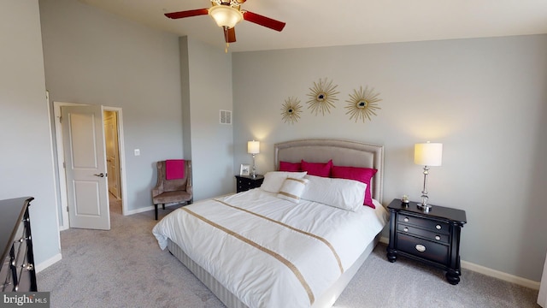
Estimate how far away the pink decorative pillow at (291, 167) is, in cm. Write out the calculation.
Edges: (278, 166), (300, 167)
Physical size ≈ 37.8 cm
Size in pixels = sqrt((300 - 278)^2 + (167 - 166)^2) = 22 px
Focal length ≈ 230 px
Distance from the camera = focal length * physical size / size in pixels = 230 * 37.8 / 22 = 395.2 cm
